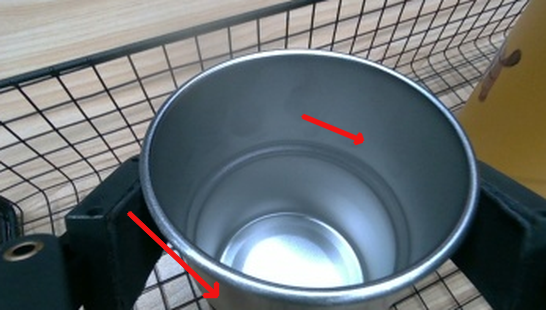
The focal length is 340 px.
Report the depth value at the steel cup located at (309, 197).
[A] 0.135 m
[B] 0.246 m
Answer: A
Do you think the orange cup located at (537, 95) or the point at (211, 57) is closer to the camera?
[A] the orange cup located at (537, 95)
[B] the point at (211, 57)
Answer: A
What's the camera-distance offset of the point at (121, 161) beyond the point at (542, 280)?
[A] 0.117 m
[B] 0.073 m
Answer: A
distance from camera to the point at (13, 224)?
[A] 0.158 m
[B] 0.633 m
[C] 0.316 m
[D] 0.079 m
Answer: A
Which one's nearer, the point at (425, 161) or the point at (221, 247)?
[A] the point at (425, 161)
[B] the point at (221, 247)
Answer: A
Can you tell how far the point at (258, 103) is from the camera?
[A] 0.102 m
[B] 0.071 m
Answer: A
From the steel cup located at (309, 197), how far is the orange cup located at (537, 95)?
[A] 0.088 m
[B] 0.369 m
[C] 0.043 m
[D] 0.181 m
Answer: A
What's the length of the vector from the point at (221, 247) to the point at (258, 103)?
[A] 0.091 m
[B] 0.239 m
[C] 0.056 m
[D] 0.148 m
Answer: C
